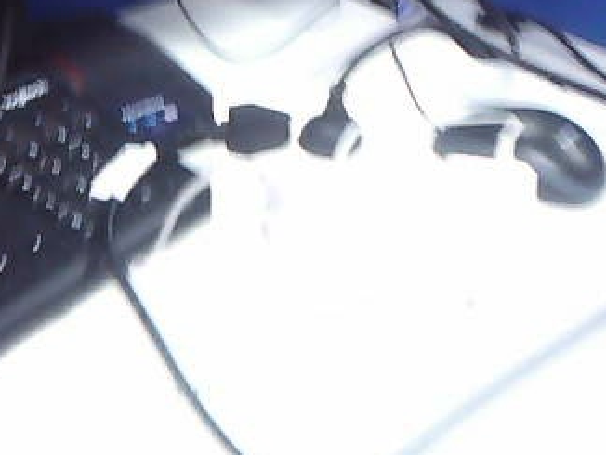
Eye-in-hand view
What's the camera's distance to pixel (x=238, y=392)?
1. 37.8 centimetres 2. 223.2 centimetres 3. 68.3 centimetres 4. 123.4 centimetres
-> 1. 37.8 centimetres
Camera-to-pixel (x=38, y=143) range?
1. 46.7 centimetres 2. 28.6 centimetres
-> 1. 46.7 centimetres
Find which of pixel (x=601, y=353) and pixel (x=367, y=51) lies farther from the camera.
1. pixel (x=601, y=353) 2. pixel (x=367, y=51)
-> 2. pixel (x=367, y=51)
